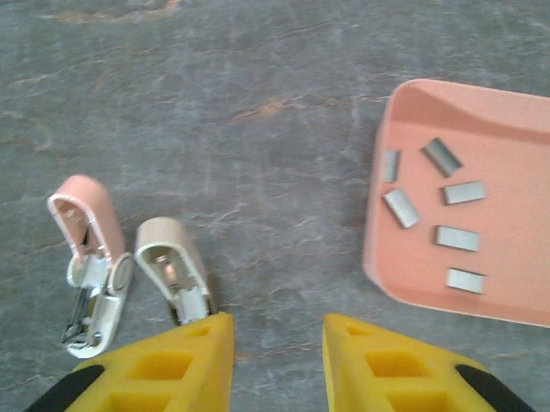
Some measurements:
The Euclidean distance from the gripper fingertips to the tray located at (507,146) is 22.9 centimeters.
